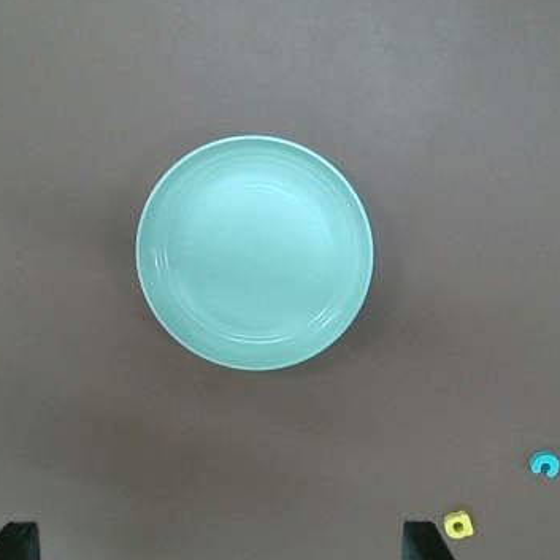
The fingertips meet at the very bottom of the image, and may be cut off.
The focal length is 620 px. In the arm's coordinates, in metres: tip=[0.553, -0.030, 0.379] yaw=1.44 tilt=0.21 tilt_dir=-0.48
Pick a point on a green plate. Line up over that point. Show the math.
Green plate: pixel (256, 254)
Where the gripper would land: (281, 249)
Gap right in the picture ≈ -0.022 m
Gap up in the picture ≈ -0.004 m
Picture right, in the arm's axes = (cos(yaw), sin(yaw)) = (cos(1.44), sin(1.44)) = (0.130, 0.991)
Picture up, in the arm's axes = (-sin(yaw), cos(yaw)) = (-0.991, 0.130)
Move = gap right · picture right + gap up · picture up = -0.022 · (0.130, 0.991) + (-0.004) · (-0.991, 0.130) = (0.001, -0.022) m
Goal = tip + move = (0.553, -0.030) + (0.001, -0.022) = (0.554, -0.052) m
Length of the move = √(0.001² + (-0.022)²) = 0.022 m
Already lined up (within 0.02 m)? 0.022 ≥ 0.02, so no
